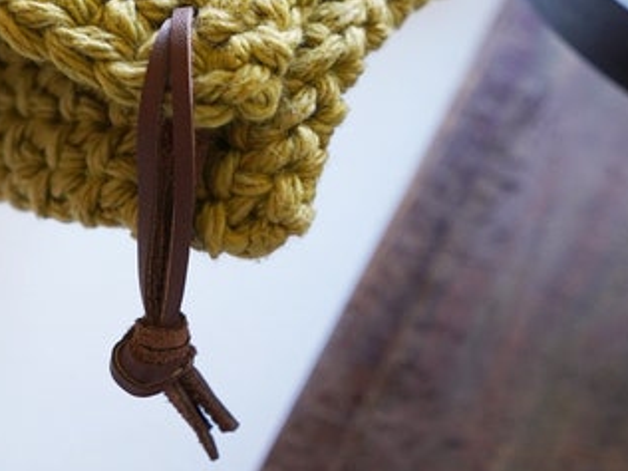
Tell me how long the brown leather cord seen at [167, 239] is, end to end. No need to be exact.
10 cm
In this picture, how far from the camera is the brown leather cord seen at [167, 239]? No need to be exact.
37 cm
